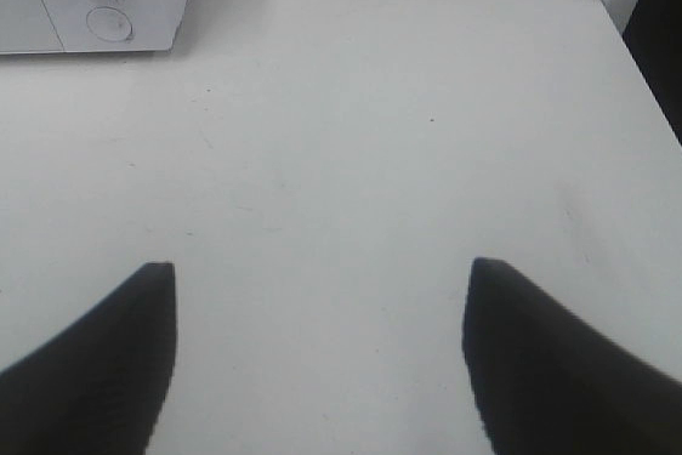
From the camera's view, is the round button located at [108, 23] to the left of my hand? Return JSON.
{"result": true}
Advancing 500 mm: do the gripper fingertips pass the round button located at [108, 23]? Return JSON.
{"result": true}
